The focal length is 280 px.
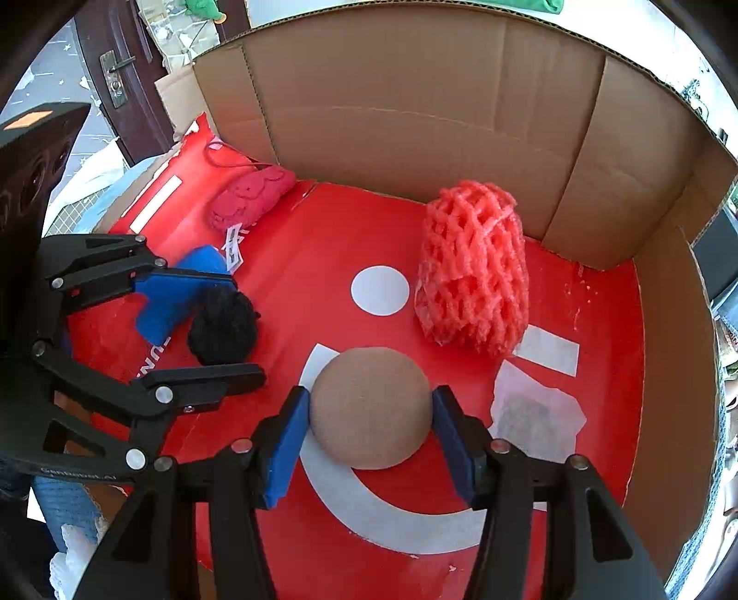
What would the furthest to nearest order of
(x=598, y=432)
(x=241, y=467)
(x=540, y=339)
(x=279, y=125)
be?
(x=279, y=125)
(x=540, y=339)
(x=598, y=432)
(x=241, y=467)

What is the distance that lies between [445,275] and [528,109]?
0.327 feet

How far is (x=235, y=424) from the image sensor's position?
12.3 cm

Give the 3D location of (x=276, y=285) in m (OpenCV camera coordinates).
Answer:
(-0.055, -0.020, 0.160)

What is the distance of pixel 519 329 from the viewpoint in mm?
104

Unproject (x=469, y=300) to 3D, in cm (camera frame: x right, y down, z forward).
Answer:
(3.8, -0.8, 10.4)

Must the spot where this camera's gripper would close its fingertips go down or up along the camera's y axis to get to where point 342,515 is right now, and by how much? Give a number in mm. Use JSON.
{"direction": "down", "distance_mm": 49}

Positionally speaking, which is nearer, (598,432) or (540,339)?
(598,432)

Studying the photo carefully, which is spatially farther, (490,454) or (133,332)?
(133,332)

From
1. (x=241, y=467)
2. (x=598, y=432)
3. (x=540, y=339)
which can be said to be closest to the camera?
(x=241, y=467)

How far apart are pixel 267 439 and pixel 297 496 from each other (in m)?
0.050

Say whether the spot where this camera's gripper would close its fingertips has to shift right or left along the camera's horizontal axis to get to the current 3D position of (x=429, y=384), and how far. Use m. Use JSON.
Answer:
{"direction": "right", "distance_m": 0.025}

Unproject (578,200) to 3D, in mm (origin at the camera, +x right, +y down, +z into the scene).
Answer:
(119, -68, 118)

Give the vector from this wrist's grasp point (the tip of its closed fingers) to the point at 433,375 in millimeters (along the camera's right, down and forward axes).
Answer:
(29, -10, 0)

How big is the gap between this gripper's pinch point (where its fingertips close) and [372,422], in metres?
0.020

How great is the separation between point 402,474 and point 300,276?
0.393 feet

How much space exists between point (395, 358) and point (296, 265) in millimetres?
86

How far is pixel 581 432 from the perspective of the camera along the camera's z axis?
0.334 feet

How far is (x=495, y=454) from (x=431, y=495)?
5.2 cm

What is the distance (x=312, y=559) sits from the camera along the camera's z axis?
0.092m

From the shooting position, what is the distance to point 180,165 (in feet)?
0.567

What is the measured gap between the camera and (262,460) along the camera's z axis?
7.1cm

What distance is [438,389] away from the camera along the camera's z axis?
0.364 feet

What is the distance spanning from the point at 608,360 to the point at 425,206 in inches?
6.07

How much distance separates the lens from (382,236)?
6.75 inches

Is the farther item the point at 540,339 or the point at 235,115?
the point at 235,115

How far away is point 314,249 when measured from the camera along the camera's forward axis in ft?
0.559
